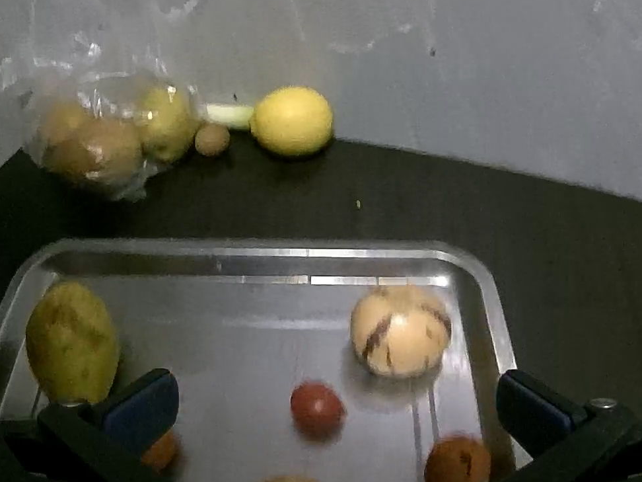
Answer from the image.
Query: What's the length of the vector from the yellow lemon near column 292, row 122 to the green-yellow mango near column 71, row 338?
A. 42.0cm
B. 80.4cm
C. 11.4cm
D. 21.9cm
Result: D
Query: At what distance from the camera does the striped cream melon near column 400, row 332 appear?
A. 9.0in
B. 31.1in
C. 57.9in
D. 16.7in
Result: A
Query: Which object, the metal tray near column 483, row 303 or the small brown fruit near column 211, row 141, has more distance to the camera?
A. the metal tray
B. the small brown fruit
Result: B
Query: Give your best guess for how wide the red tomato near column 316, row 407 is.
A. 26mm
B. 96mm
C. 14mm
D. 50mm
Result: A
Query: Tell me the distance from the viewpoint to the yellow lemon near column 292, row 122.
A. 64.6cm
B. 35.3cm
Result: B
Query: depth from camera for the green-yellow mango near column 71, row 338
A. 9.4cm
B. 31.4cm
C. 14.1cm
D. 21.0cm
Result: D
